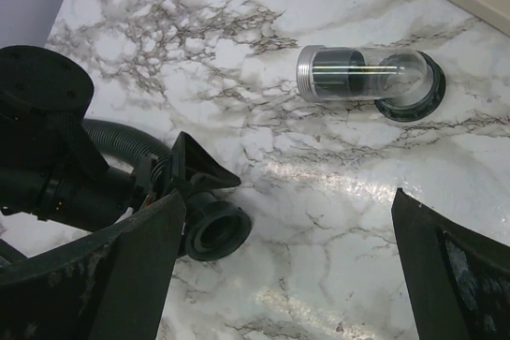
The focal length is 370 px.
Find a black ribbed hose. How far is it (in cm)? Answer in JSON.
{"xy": [119, 140], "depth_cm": 46.3}
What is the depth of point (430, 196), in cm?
32.5
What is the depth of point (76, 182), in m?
0.266
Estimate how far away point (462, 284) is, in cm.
8.6
